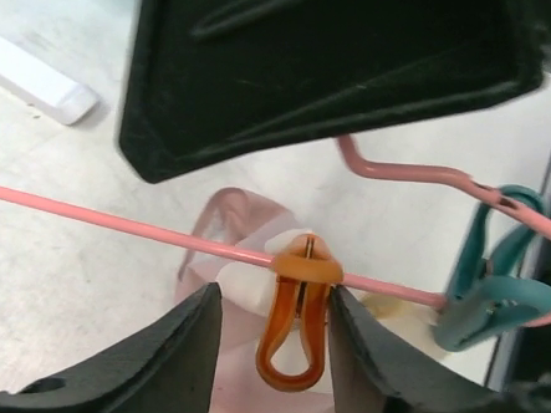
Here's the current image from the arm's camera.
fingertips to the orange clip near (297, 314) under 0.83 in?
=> Yes
